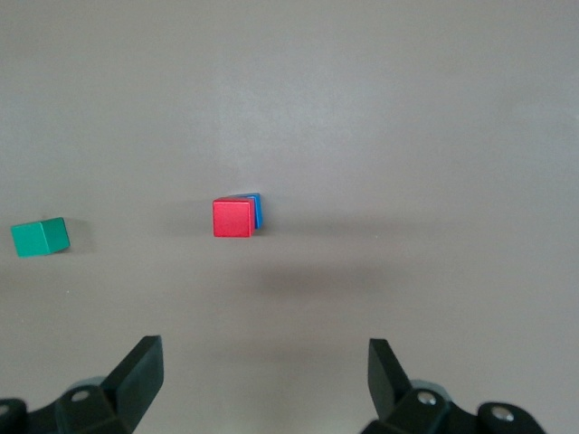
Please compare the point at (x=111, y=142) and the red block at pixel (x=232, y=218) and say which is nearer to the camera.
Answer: the red block at pixel (x=232, y=218)
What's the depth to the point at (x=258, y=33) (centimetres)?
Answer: about 51.4 cm
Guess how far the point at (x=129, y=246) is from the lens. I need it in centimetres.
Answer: about 56.8 cm
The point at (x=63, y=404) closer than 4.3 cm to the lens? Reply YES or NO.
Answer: NO
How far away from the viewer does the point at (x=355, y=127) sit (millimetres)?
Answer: about 532 mm
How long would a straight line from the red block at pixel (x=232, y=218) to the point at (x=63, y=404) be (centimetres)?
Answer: about 36.0 cm
